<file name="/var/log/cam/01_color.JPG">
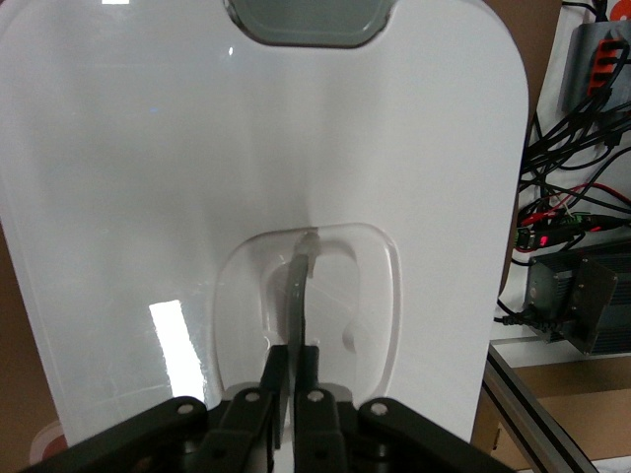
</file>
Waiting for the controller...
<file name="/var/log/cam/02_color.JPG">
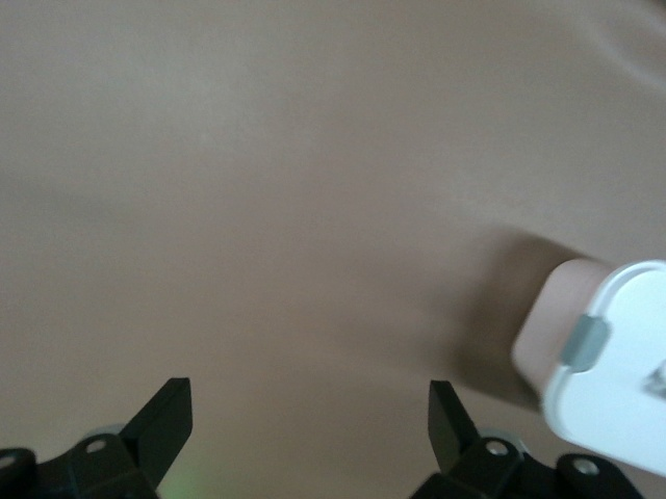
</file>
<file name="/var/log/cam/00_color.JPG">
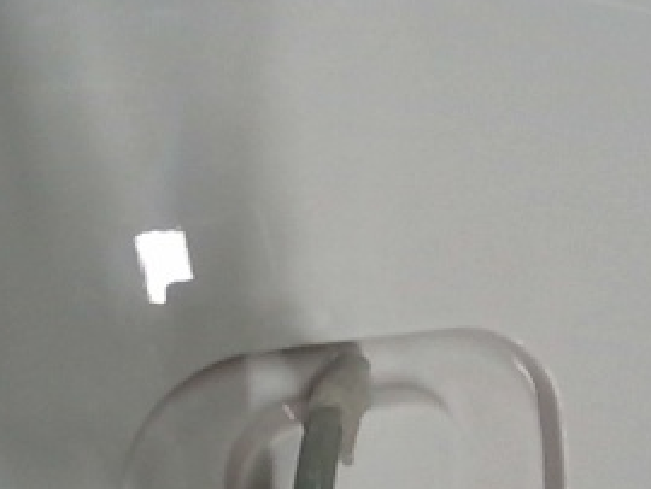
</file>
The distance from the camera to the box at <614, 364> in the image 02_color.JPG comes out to 46.8 cm.
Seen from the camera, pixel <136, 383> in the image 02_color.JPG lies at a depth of 59.5 cm.
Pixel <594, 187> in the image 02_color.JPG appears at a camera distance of 57.1 cm.
